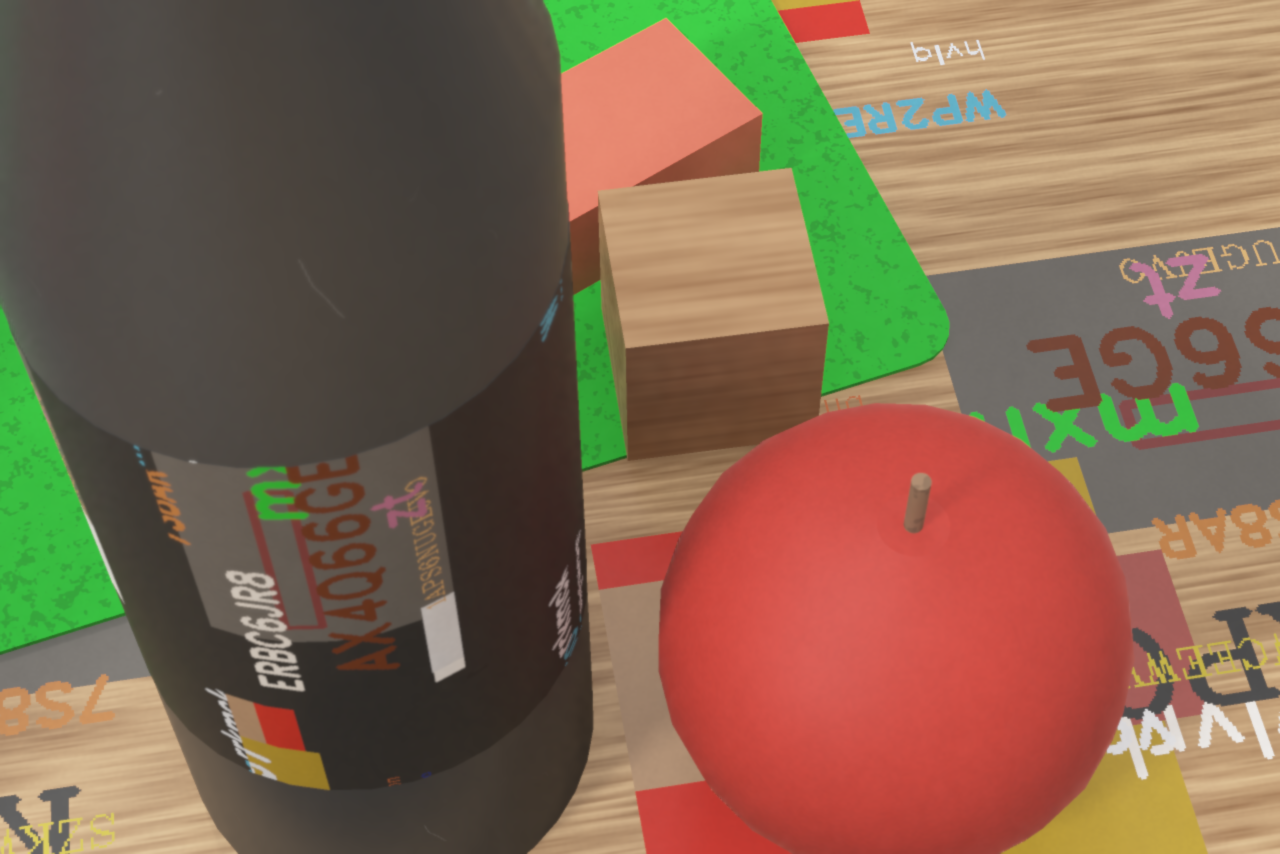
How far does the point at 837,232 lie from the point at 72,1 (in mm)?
214

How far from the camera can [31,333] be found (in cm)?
21.4

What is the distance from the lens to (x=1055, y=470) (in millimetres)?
296

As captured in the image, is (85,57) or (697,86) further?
(697,86)

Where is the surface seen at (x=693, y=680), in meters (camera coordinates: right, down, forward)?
(0.007, 0.033, 0.287)

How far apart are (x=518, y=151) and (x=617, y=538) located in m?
0.15

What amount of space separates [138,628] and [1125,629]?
0.13m

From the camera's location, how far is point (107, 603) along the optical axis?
34.0 cm

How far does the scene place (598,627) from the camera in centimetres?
33.8

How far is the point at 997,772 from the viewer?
0.28 metres

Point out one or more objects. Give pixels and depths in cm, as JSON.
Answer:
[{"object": "cube", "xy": [710, 312], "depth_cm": 33.2}]

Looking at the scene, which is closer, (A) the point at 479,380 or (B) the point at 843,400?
(A) the point at 479,380

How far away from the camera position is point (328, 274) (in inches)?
7.77

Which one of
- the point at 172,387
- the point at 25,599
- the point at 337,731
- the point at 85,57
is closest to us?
the point at 85,57

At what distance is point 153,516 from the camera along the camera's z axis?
0.23 metres

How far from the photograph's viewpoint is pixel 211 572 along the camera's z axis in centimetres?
23.7

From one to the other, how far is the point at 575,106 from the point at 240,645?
14.7cm

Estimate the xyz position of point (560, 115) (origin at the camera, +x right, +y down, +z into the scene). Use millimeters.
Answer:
(-8, -30, 216)
